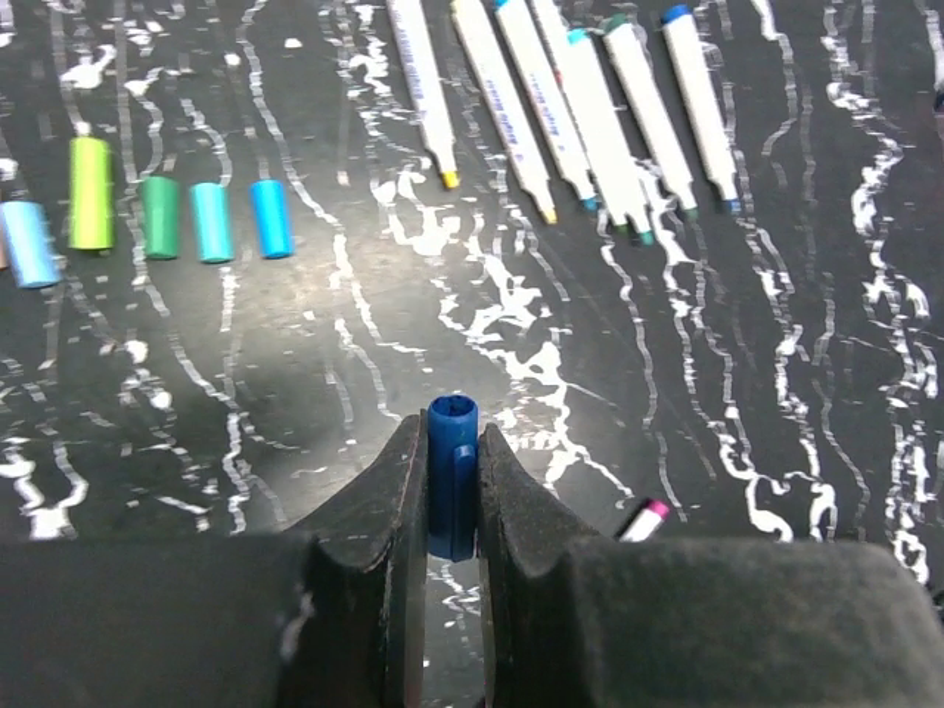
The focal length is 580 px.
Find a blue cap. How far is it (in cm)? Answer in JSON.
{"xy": [270, 205], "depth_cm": 23.9}
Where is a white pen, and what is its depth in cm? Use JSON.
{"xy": [474, 25], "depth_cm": 26.8}
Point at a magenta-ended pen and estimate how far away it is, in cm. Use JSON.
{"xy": [651, 516], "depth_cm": 30.2}
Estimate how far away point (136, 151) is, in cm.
23.1
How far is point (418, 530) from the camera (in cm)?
9.9
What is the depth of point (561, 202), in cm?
29.2
